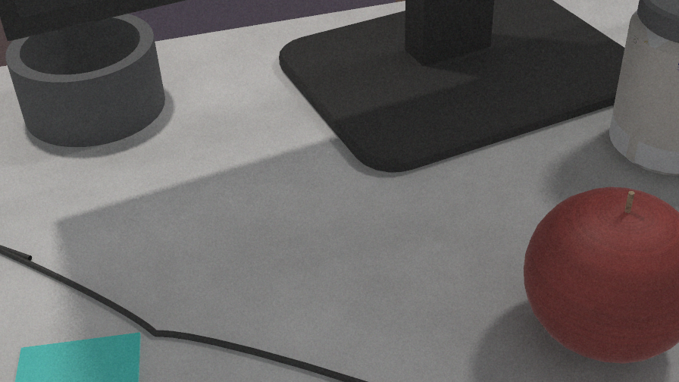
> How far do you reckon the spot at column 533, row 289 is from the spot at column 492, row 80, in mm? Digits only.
227
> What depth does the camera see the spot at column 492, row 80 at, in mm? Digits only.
590
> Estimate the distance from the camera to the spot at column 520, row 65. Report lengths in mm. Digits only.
604
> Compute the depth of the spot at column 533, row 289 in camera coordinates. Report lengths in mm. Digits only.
396
